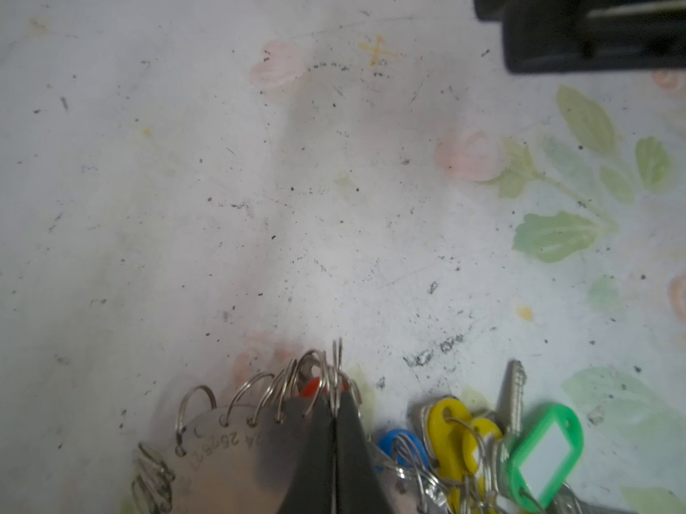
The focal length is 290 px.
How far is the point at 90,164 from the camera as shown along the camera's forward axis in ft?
0.49

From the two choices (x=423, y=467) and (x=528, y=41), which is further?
(x=423, y=467)

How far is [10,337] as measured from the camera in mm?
127

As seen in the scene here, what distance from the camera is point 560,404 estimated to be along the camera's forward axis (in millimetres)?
142

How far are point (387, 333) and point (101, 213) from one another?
15.6cm

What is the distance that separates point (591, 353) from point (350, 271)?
12.7 centimetres

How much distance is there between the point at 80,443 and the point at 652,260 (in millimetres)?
295

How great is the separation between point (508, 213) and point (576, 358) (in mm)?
76

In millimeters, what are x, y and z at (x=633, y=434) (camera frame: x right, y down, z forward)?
(136, 78, 142)

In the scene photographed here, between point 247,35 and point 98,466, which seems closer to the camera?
point 98,466

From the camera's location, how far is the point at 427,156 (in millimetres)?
170

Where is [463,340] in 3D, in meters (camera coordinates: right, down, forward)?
(0.059, 0.038, 0.146)

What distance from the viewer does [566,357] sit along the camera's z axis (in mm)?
148

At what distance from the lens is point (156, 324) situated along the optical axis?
0.13 metres

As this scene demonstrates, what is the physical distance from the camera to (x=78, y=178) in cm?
14.8

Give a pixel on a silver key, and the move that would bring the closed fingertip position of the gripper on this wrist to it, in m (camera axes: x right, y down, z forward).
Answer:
[513,391], offset (0.085, 0.012, 0.046)

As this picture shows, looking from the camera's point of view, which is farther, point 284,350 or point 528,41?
point 284,350

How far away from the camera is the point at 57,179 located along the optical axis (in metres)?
0.15
